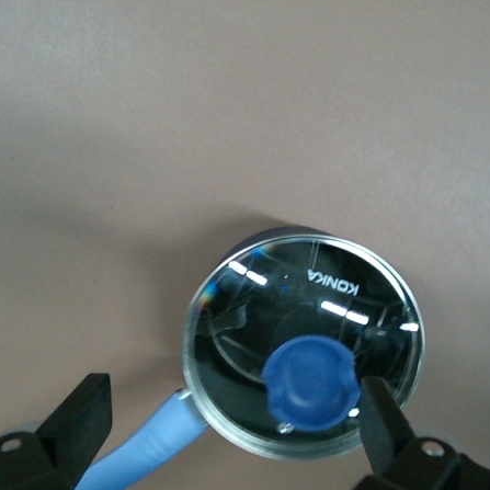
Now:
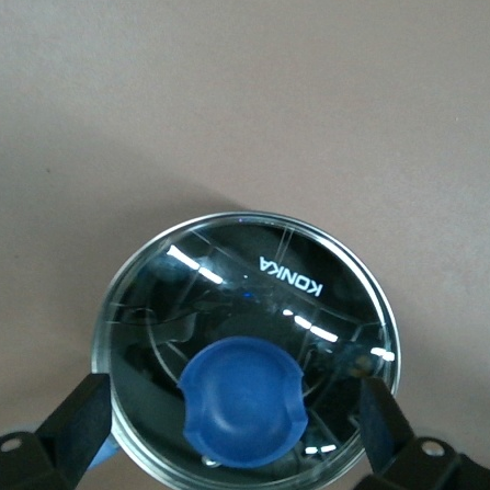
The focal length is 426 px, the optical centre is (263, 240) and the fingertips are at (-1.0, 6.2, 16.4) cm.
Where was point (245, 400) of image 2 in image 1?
[312, 382]
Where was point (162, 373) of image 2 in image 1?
[223, 362]
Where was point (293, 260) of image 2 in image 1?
[333, 268]
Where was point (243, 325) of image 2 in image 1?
[296, 321]
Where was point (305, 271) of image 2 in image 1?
[343, 275]
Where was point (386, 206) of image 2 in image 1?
[398, 205]
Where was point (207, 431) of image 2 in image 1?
[286, 407]
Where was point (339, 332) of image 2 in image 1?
[369, 314]
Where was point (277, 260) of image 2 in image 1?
[319, 268]
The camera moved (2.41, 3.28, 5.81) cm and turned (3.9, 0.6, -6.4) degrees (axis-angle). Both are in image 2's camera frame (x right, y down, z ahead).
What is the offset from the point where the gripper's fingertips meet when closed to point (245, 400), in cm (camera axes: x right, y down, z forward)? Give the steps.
Same point in image 1: (312, 382)
Lens distortion: small
Corrected for the turn = (312, 382) rotated by (-3.9, -0.6, 6.4) degrees = (291, 419)
Parallax in x = 291 - 245 = 46 px
Pixels from centre = 291 - 263 = 28 px
Depth = (focal length * move right - pixels from centre * move ahead) / parallax = (426 * 2.41 - 28 * 5.81) / 46 = (1026.66 - 162.68) / 46 = 863.98 / 46 = 18.8 cm
Right of the camera = (x - centre x) * depth / focal length = (245 - 263) * 18.8 / 426 = -0.8 cm
Down from the camera = (y - centre y) * depth / focal length = (400 - 240) * 18.8 / 426 = 7.1 cm
From the fingertips = (right, down, depth) - fingertips = (-0.8, 7.1, 18.8) - (-1.0, 6.2, 16.4) = (0.2, 0.9, 2.4) cm
If I closed now, would that point be between the fingertips? no
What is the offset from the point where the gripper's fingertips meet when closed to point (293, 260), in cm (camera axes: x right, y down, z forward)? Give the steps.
Same point in image 1: (333, 268)
Lens distortion: small
Corrected for the turn = (333, 268) rotated by (-3.9, -0.6, 6.4) degrees = (324, 305)
Parallax in y = 305 - 260 = 45 px
Pixels from centre = 305 - 240 = 65 px
Depth = (focal length * move down - pixels from centre * move ahead) / parallax = (426 * 3.28 - 65 * 5.81) / 45 = (1397.28 - 377.65) / 45 = 1019.63 / 45 = 22.7 cm
Right of the camera = (x - centre x) * depth / focal length = (293 - 263) * 22.7 / 426 = 1.6 cm
Down from the camera = (y - centre y) * depth / focal length = (260 - 240) * 22.7 / 426 = 1.1 cm
From the fingertips = (right, down, depth) - fingertips = (1.6, 1.1, 22.7) - (-1.0, 6.2, 16.4) = (2.6, -5.1, 6.3) cm
If I closed now, would that point be between the fingertips? no
